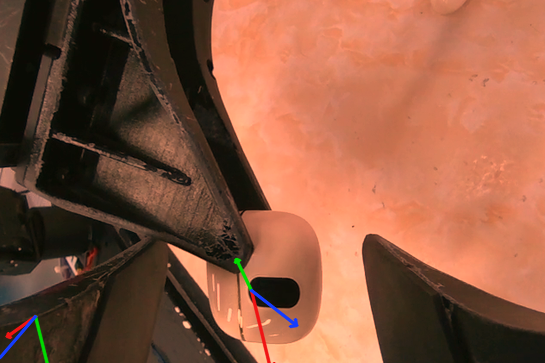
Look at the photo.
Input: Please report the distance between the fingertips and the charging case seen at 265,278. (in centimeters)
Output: ~1.8 cm
